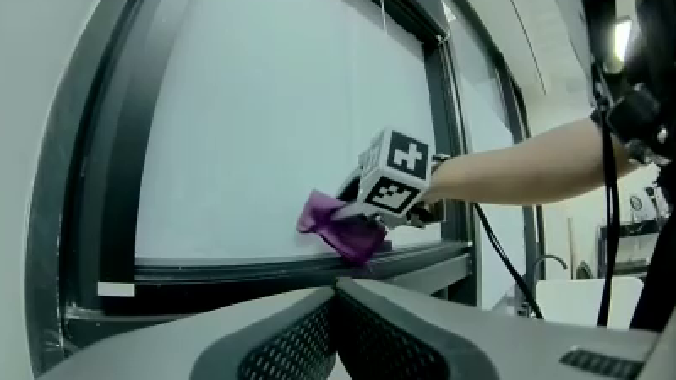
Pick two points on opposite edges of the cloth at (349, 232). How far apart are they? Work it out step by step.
True size ≈ 13.7 cm
Opposite edges: (305, 204), (379, 251)
Size in pixels = √((379 − 305)² + (251 − 204)²) = 88 px
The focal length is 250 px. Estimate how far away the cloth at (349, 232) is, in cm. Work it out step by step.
Distance = focal length × true size / size in pixels = 250 × 13.7 / 88 = 38.9 cm
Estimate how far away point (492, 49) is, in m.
2.007
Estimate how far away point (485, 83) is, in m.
1.620
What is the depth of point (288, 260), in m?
0.357
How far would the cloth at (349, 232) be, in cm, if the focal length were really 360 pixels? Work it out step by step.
Distance = focal length × true size / size in pixels = 360 × 13.7 / 88 = 56.0 cm
